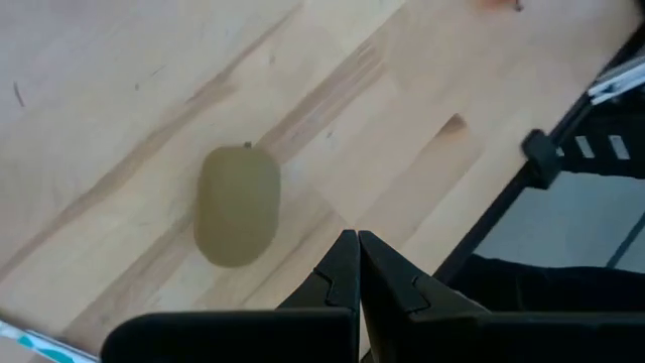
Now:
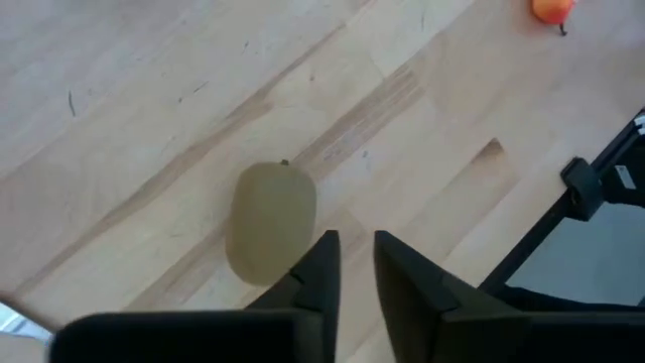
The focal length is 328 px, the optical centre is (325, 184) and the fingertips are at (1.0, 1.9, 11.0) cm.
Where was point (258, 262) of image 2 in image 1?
[228, 246]
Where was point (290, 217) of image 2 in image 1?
[254, 199]
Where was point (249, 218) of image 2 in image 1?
[213, 201]
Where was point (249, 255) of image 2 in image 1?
[218, 240]
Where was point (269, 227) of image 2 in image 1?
[234, 209]
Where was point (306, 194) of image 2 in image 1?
[272, 176]
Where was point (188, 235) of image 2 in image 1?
[157, 223]
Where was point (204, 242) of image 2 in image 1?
[172, 229]
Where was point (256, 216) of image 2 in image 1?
[220, 199]
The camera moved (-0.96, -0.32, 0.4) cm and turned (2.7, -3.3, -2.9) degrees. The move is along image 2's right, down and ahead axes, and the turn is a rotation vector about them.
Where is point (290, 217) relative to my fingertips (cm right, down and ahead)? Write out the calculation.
Same point in image 1: (254, 199)
Lens distortion: small
Without the rotation = (254, 199) rotated by (-2.7, 3.3, 2.9) degrees = (272, 211)
Parallax in x = 272 - 290 = -18 px
Pixels from centre = 272 - 325 = -53 px
Depth = (focal length × move right - pixels from centre × move ahead) / parallax = (328 × (-0.96) - (-53) × 0.4) / (-18) = (-314.88 - (-21.2)) / (-18) = -293.68 / (-18) = 16.3 cm
Right of the camera = (x - centre x) × depth / focal length = (290 - 325) × 16.3 / 328 = -1.7 cm
Down from the camera = (y - centre y) × depth / focal length = (217 - 184) × 16.3 / 328 = 1.6 cm
Offset = (right, down, depth) - fingertips = (-1.7, 1.6, 16.3) - (1.0, 1.9, 11.0) = (-2.7, -0.3, 5.3) cm
Is that point where the fingertips would close? no
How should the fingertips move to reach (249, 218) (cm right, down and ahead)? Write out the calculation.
Same point in image 1: (213, 201)
Lens distortion: small
Without the rotation = (213, 201) rotated by (-2.7, 3.3, 2.9) degrees = (232, 211)
Parallax in x = 232 - 249 = -17 px
Pixels from centre = 232 - 325 = -93 px
Depth = (focal length × move right - pixels from centre × move ahead) / parallax = (328 × (-0.96) - (-93) × 0.4) / (-17) = (-314.88 - (-37.2)) / (-17) = -277.68 / (-17) = 16.3 cm
Right of the camera = (x - centre x) × depth / focal length = (249 - 325) × 16.3 / 328 = -3.8 cm
Down from the camera = (y - centre y) × depth / focal length = (218 - 184) × 16.3 / 328 = 1.7 cm
Offset = (right, down, depth) - fingertips = (-3.8, 1.7, 16.3) - (1.0, 1.9, 11.0) = (-4.8, -0.2, 5.3) cm
Is that point where the fingertips would close? no
